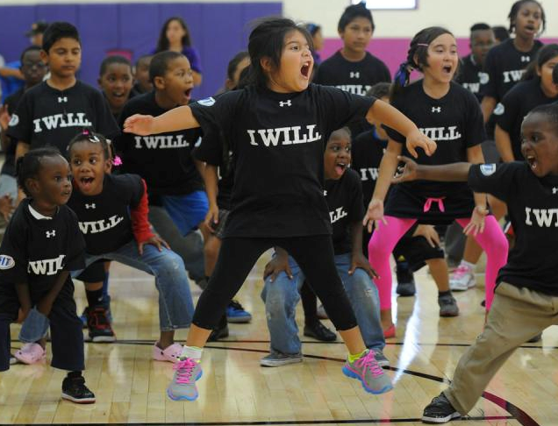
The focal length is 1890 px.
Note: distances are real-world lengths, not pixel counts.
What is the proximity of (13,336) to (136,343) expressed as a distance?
2.60ft

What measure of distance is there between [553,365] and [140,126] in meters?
3.04

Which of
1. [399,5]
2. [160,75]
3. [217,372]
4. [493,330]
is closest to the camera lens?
[493,330]

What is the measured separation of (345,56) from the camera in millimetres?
13921

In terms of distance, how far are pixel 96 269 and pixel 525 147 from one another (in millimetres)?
3980

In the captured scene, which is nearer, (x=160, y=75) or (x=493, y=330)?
(x=493, y=330)

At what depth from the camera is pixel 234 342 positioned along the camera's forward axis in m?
10.7

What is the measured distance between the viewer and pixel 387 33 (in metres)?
31.7

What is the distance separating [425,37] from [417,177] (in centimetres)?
206

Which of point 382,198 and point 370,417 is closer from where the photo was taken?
point 370,417

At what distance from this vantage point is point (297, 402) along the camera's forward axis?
8400mm

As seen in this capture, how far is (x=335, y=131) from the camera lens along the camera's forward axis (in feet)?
32.4

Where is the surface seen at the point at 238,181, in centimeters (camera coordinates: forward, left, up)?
(790, 17, 13)

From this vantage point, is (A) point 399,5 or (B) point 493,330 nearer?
(B) point 493,330

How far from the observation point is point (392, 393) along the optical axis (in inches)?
338

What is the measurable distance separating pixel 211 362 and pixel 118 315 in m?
2.50

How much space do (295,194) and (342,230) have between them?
2437 millimetres

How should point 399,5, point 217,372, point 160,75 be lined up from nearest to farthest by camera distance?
point 217,372, point 160,75, point 399,5

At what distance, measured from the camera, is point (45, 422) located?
25.8 feet

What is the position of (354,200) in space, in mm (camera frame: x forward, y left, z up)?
(10063, -399, 68)

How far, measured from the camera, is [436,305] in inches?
493

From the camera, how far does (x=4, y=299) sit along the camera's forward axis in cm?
827

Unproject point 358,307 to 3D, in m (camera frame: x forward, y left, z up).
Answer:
(9.74, -0.41, -0.49)
